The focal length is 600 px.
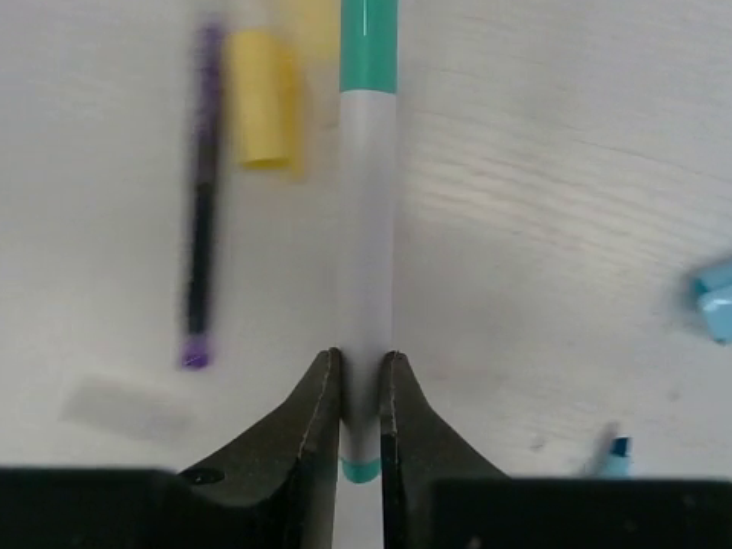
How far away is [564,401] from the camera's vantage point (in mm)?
195

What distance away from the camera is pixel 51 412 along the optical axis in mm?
217

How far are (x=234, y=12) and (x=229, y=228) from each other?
0.07 m

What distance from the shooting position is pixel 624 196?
0.622 feet

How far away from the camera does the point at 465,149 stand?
0.20 m

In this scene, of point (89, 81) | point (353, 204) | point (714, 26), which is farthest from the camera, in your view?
point (89, 81)

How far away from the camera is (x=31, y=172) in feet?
0.70

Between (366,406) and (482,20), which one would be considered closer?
(366,406)

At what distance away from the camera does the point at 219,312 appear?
0.21 m

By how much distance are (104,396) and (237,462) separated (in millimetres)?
155

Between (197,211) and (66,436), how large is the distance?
96 millimetres

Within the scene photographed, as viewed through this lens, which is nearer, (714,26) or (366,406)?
(366,406)

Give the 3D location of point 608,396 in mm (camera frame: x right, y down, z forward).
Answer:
(80, 40, 193)

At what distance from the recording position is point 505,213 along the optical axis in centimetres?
19.4

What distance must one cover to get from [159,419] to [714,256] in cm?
19.5

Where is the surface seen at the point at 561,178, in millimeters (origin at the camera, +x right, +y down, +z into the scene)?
(63, -31, 192)

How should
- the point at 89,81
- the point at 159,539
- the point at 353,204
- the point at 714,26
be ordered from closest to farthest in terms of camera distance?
the point at 159,539 < the point at 353,204 < the point at 714,26 < the point at 89,81

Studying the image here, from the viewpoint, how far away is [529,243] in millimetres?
194

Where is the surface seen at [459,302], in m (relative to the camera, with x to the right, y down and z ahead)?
(0.031, 0.009, 0.197)

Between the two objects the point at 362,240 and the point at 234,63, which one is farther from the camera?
the point at 234,63

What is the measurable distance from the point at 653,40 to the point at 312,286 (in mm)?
134

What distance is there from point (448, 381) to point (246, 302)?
0.07 m

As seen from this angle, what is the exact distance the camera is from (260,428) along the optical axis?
0.310ft
